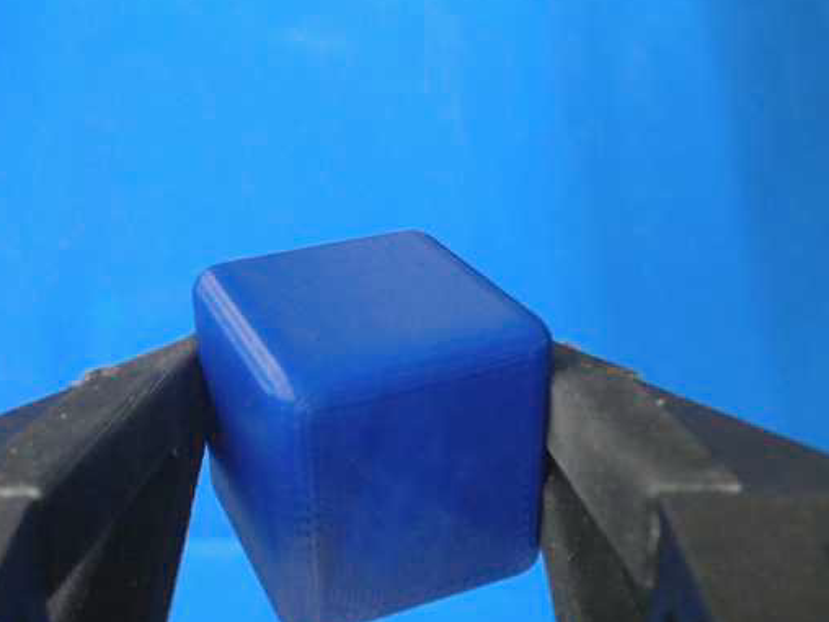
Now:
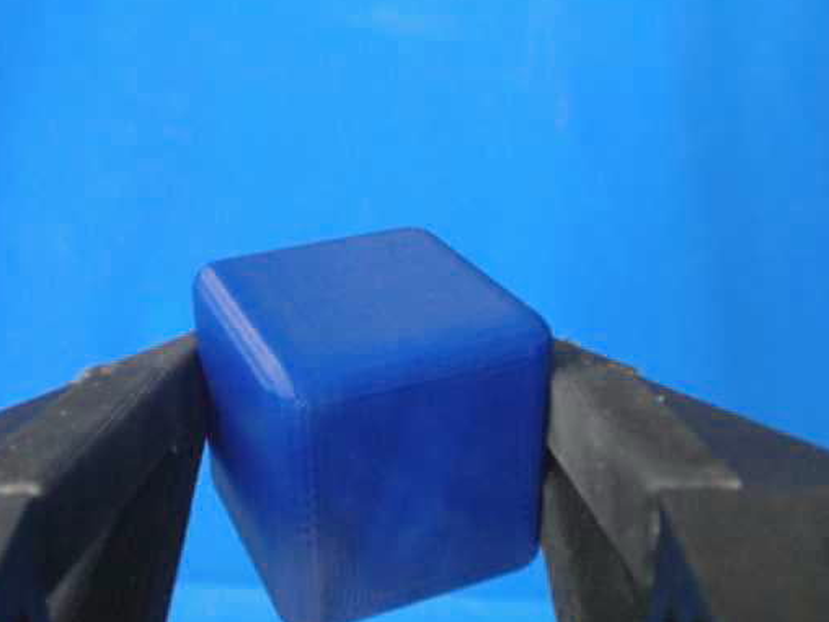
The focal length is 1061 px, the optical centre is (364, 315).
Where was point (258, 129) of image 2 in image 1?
[189, 141]
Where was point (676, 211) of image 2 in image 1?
[569, 197]
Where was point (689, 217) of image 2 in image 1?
[581, 203]
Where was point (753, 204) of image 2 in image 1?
[637, 189]
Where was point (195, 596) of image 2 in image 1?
hidden
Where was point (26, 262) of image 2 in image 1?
out of view
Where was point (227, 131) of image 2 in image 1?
[161, 143]
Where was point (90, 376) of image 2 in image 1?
on the gripper
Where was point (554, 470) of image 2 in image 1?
on the gripper
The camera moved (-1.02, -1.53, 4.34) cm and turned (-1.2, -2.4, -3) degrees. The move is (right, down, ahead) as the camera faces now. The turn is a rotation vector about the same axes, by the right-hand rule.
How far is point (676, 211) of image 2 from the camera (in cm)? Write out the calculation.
Same point in image 1: (569, 197)
Lens distortion: small
With the camera's turn undone = (569, 197) rotated by (1.2, 2.4, 3) degrees = (623, 185)
Parallax in x = 623 - 676 = -53 px
Pixels from centre = 623 - 364 = 259 px
Depth = (focal length * move right - pixels from centre * move ahead) / parallax = (1061 * (-1.02) - 259 * 4.34) / (-53) = (-1082.22 - 1124.06) / (-53) = -2206.28 / (-53) = 41.6 cm
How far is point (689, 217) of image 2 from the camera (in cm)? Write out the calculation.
Same point in image 1: (581, 203)
Lens distortion: small
With the camera's turn undone = (581, 203) rotated by (1.2, 2.4, 3) degrees = (635, 192)
Parallax in x = 635 - 689 = -54 px
Pixels from centre = 635 - 364 = 271 px
Depth = (focal length * move right - pixels from centre * move ahead) / parallax = (1061 * (-1.02) - 271 * 4.34) / (-54) = (-1082.22 - 1176.14) / (-54) = -2258.36 / (-54) = 41.8 cm
